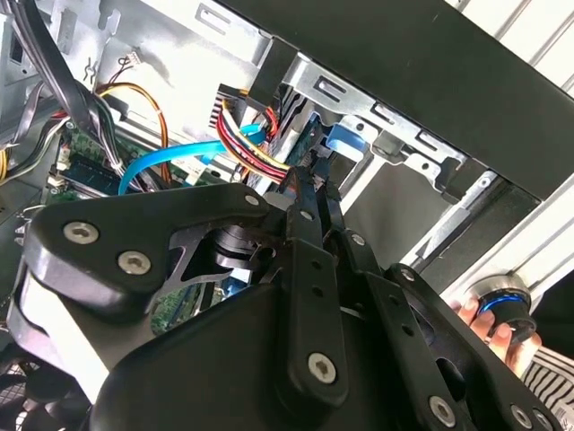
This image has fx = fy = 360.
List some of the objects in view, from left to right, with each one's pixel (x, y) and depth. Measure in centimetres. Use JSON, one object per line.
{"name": "black computer fan", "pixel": [35, 395], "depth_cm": 32.6}
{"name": "black cable bundle", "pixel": [43, 143], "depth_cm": 30.4}
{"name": "green circuit board", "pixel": [67, 196], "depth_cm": 33.3}
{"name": "green circuit board", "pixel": [78, 143], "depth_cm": 30.6}
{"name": "black cable bundle", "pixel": [88, 110], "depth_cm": 20.7}
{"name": "white cable connector", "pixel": [134, 59], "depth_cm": 28.1}
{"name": "green circuit board", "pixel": [175, 308], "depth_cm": 41.3}
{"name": "multicolored power cable", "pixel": [240, 147], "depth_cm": 16.3}
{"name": "open metal computer case", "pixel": [450, 153], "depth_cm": 14.5}

